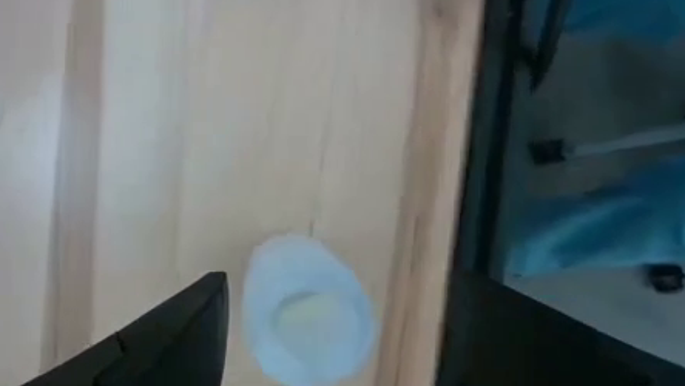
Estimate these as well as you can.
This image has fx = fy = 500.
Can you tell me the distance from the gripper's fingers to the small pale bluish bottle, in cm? 1.6
